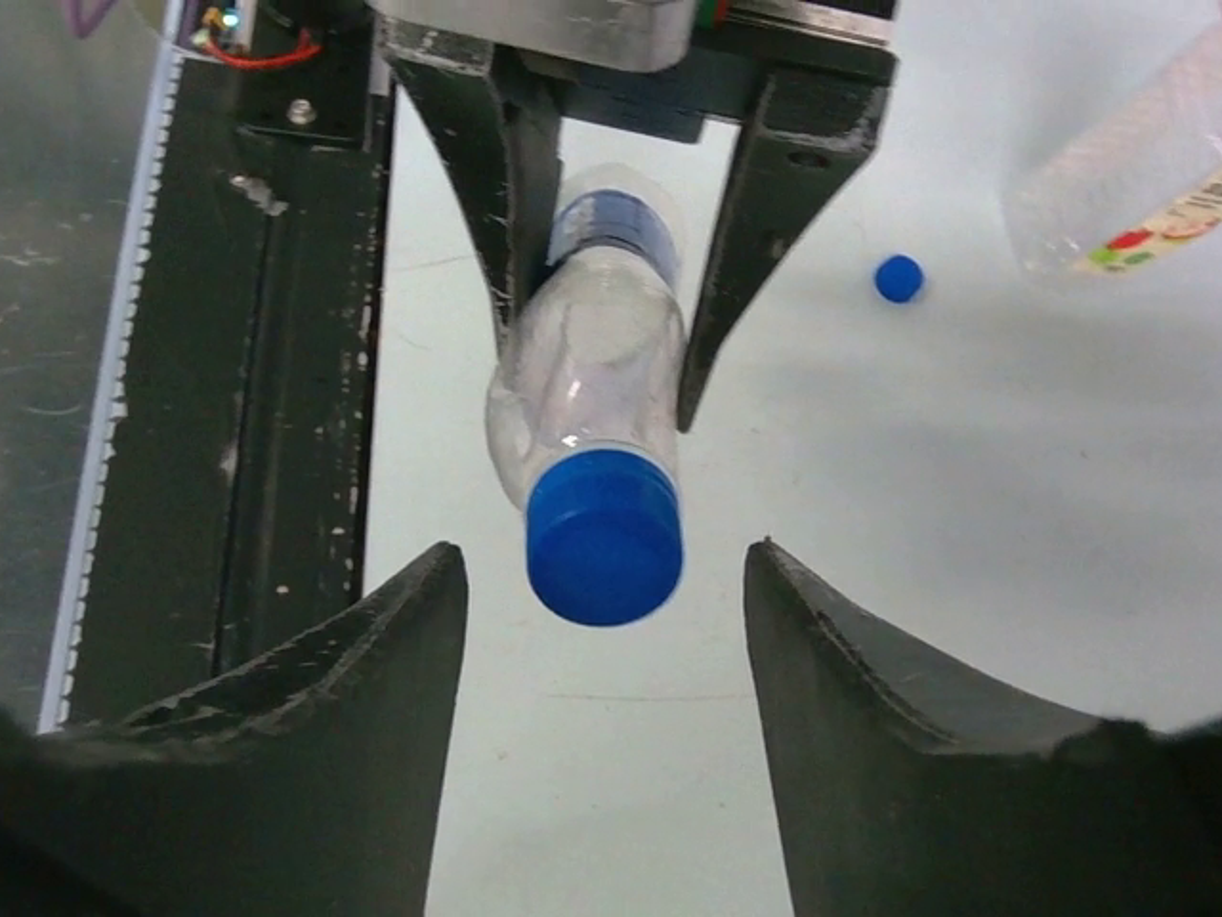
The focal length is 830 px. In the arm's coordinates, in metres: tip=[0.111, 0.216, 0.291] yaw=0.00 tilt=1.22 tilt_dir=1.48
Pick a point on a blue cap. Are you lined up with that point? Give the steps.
Blue cap: pixel (602, 505)
Where the gripper would land if lowered straight down: (602, 558)
Error right in the image ≈ -0.001 m
Error up in the image ≈ 0.008 m
Image right, in the arm's axes = (cos(yaw), sin(yaw)) = (cos(0.00), sin(0.00)) = (1.000, 0.000)
Image up, in the arm's axes = (-sin(yaw), cos(yaw)) = (0.000, 1.000)
Move = error right * image right + error up * image up = -0.001 * (1.000, 0.000) + 0.008 * (0.000, 1.000) = (-0.001, 0.008) m
Goal = tip + move = (0.111, 0.216) + (-0.001, 0.008) = (0.110, 0.224) m
Distance to move = sqrt((-0.001)^2 + 0.008^2) = 0.008 m
Lined up (within 0.02 m)? 0.008 < 0.02, so yes
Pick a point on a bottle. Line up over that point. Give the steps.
Bottle: pixel (585, 381)
Where the gripper would land if lowered straight down: (602, 558)
Error right in the image ≈ 0.000 m
Error up in the image ≈ 0.041 m
Image right, in the arm's axes = (cos(yaw), sin(yaw)) = (cos(0.00), sin(0.00)) = (1.000, 0.000)
Image up, in the arm's axes = (-sin(yaw), cos(yaw)) = (0.000, 1.000)
Move = error right * image right + error up * image up = 0.000 * (1.000, 0.000) + 0.041 * (0.000, 1.000) = (0.000, 0.041) m
Goal = tip + move = (0.111, 0.216) + (0.000, 0.041) = (0.111, 0.257) m
Distance to move = sqrt(0.000^2 + 0.041^2) = 0.041 m
Lined up already (within 0.02 m)? 0.041 >= 0.02, so no
